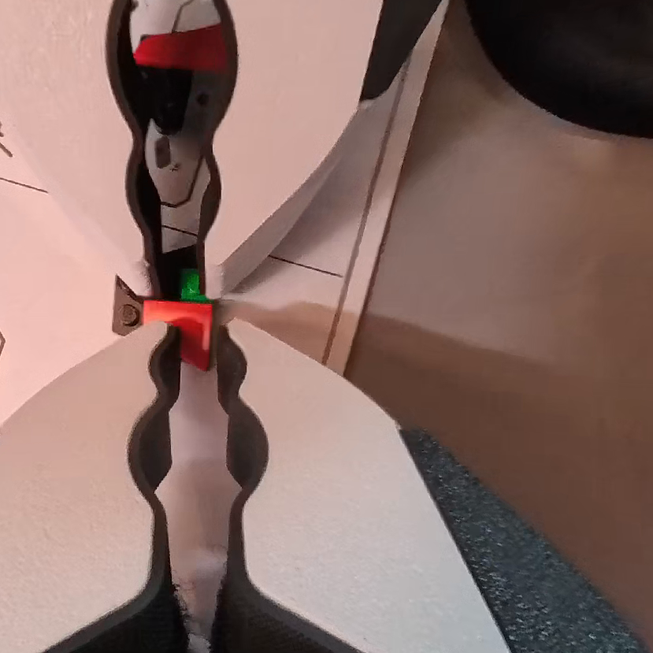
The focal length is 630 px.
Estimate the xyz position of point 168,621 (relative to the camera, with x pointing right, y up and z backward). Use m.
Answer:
(-0.020, -0.037, -0.075)

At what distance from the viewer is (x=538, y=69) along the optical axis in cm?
17.4

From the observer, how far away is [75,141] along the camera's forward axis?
107mm

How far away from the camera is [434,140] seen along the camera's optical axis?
17.5cm

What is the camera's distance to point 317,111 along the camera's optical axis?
110 millimetres

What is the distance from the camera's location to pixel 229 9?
0.098 meters

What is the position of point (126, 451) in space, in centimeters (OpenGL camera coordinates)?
(-2.9, -1.8, -8.6)

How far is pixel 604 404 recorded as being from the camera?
172 millimetres

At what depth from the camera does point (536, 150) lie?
0.590ft

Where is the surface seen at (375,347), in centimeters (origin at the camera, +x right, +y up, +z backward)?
(1.0, -0.6, -16.3)

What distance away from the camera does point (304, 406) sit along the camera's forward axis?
3.98 inches

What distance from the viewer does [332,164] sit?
12.0cm
